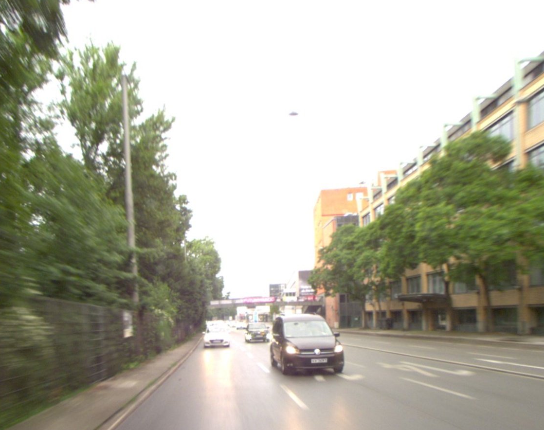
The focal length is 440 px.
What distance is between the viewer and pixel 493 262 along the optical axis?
2845 centimetres

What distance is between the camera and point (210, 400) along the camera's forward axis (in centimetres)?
891

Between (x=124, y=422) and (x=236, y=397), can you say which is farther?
(x=236, y=397)

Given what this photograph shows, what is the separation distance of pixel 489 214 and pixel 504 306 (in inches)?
576

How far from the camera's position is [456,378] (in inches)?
450

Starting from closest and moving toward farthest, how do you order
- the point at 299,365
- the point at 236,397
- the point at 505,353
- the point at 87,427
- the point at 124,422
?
1. the point at 87,427
2. the point at 124,422
3. the point at 236,397
4. the point at 299,365
5. the point at 505,353

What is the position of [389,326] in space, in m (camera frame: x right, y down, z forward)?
(13.93, 13.48, 53.72)

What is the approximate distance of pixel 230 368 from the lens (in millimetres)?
15087

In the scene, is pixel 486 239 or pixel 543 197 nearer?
pixel 486 239

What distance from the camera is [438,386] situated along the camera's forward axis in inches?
400

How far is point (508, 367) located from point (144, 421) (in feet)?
38.2

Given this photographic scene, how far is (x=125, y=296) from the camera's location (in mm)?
15983

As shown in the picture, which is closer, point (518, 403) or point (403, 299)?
point (518, 403)

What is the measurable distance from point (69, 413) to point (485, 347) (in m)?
22.2

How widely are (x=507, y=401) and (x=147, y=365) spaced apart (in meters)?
11.1

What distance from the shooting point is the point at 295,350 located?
1293 centimetres

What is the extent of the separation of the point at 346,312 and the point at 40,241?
215 ft

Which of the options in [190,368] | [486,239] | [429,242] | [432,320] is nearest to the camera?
[190,368]

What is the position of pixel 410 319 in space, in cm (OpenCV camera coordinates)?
(1825, 1412, 5988)

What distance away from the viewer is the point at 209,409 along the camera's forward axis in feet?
26.0

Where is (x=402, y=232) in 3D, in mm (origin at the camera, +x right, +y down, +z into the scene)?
(10154, 1718, 37332)

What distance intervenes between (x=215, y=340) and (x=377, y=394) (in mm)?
20135

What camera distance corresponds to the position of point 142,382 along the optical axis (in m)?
10.9
